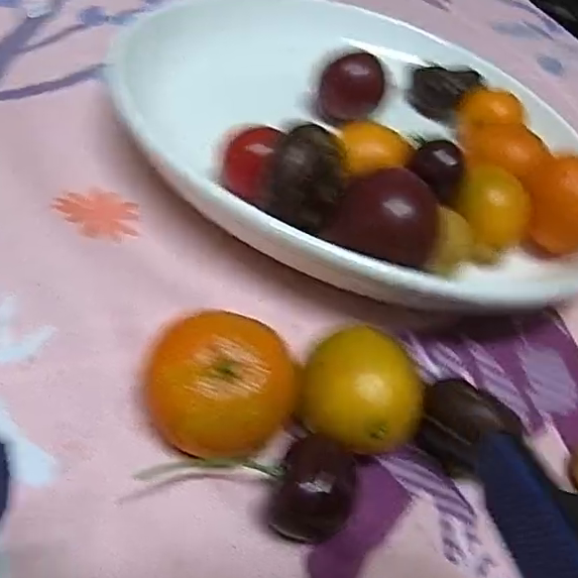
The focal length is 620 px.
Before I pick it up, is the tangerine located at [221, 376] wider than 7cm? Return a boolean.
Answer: False
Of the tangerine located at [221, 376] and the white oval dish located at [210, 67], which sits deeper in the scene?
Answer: The white oval dish.
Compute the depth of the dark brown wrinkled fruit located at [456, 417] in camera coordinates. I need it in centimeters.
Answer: Roughly 16.9cm.
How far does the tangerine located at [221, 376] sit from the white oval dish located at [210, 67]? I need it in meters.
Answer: Roughly 0.208m.
